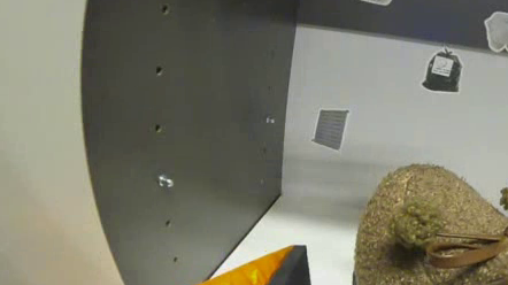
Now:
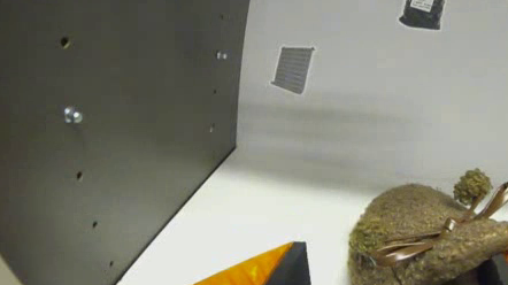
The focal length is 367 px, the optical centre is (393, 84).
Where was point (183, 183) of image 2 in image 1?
[238, 225]
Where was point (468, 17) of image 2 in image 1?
[483, 79]
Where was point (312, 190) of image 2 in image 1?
[347, 229]
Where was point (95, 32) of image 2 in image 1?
[174, 115]
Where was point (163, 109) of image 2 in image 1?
[224, 167]
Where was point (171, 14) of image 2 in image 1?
[229, 91]
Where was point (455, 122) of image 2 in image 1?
[475, 170]
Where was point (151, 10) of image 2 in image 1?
[214, 91]
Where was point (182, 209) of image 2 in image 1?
[235, 248]
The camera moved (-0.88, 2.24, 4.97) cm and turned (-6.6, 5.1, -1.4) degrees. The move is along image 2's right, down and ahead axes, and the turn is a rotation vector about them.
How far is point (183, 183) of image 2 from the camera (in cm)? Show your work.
Match in image 1: (238, 225)
Lens distortion: too large to triangulate
Estimated depth ≈ 24.1 cm
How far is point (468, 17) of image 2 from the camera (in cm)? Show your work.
Match in image 1: (483, 79)
Lens distortion: too large to triangulate
Estimated depth ≈ 34.1 cm
